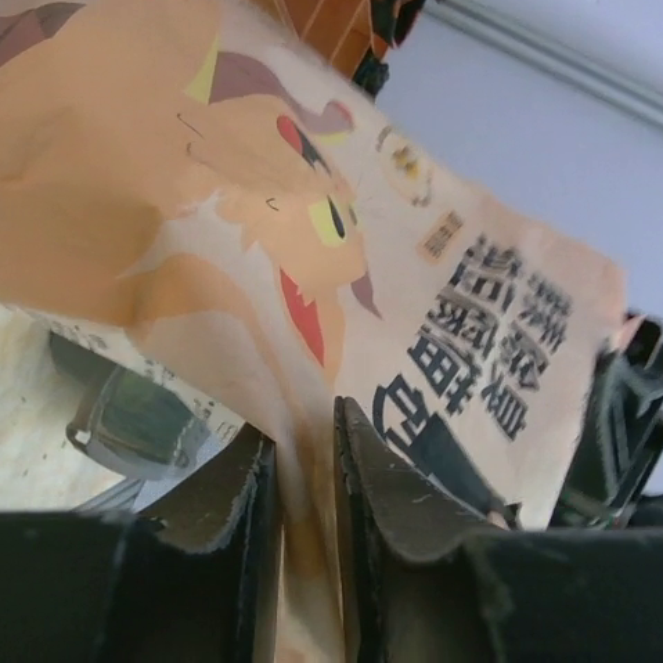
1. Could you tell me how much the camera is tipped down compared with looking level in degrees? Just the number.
5
